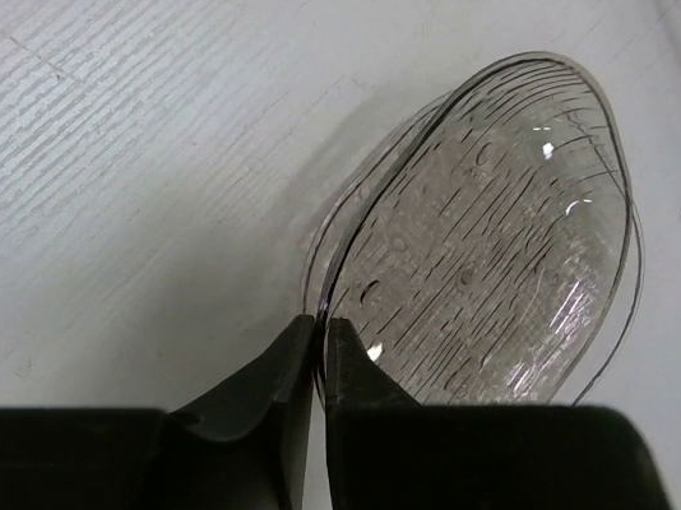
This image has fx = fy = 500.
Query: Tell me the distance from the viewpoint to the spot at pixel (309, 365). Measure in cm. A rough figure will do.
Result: 13 cm
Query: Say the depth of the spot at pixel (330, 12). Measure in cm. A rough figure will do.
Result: 17 cm
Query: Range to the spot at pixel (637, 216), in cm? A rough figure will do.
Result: 23 cm
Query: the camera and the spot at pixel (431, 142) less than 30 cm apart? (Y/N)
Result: Y
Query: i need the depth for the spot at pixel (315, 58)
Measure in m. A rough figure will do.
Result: 0.17 m
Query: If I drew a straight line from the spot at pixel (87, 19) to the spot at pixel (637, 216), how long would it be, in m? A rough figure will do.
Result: 0.24 m
